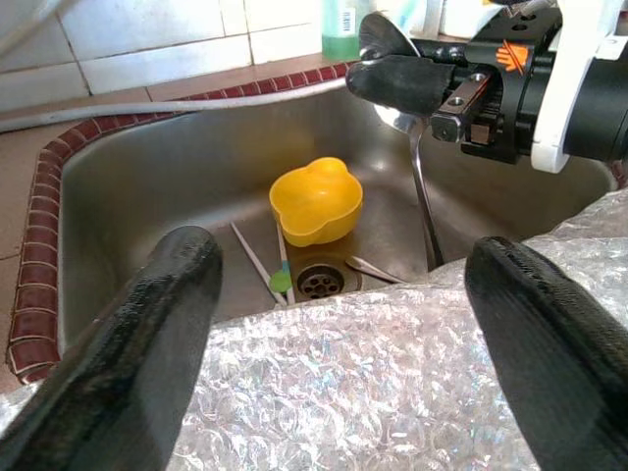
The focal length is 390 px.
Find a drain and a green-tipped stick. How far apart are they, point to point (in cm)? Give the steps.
Drain: pixel (319, 281), depth ≈ 43.3 cm
Green-tipped stick: pixel (285, 266), depth ≈ 44.0 cm
Offset across the image ≈ 4.1 cm
Depth offset = 44.0 - 43.3 = 0.7 cm
Straight-line distance = √(offset across the image² + depth offset²) = √(4.1² + 0.7²) = 4.2 cm
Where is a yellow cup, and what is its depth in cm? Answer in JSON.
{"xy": [316, 199], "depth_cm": 47.1}
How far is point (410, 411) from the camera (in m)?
0.119
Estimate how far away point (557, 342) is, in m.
0.067
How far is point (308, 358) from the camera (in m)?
0.128
